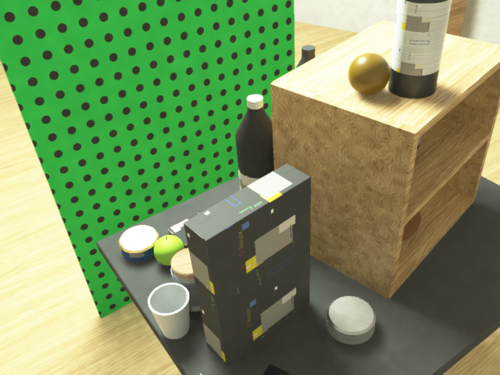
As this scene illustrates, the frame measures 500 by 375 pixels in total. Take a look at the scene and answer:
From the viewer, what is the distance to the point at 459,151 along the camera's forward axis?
0.98 metres

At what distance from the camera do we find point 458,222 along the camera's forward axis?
1099 mm

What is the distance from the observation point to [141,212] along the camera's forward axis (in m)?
1.61

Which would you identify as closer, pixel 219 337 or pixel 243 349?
pixel 219 337

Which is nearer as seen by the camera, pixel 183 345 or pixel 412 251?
pixel 183 345

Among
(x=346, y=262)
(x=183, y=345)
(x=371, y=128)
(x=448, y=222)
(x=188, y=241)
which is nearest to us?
(x=188, y=241)

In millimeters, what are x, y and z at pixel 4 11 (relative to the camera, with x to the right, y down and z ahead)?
(-542, -389, 1116)

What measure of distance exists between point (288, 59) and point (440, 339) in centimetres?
106.5

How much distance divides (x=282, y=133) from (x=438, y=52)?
29.6cm

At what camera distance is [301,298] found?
926mm

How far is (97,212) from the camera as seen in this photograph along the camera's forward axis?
4.963 feet

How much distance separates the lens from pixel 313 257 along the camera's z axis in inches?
41.09

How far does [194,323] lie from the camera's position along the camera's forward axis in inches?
36.63

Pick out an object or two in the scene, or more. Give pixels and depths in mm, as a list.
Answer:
- ball (369,73): 781 mm
- box (252,260): 768 mm

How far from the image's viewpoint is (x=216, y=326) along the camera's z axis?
2.628ft

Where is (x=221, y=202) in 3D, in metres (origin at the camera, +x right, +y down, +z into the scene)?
(-0.042, 0.022, 0.738)

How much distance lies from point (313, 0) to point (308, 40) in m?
0.35

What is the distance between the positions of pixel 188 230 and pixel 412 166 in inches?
13.86
